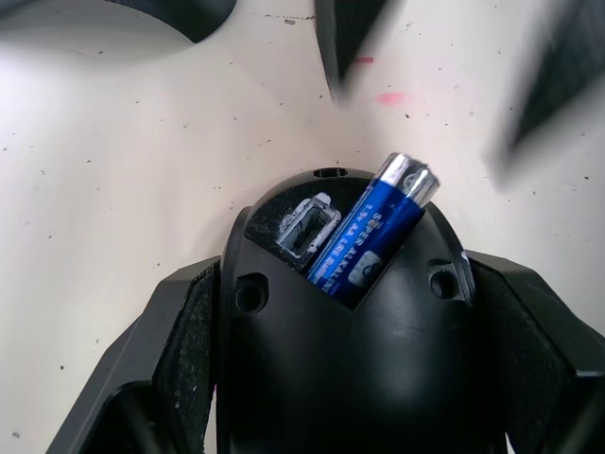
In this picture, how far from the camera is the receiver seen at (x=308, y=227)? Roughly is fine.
3 inches
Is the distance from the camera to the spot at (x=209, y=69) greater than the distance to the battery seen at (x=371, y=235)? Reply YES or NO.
YES
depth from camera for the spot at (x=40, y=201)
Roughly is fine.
4 inches
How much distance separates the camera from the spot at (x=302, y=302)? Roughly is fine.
3 inches
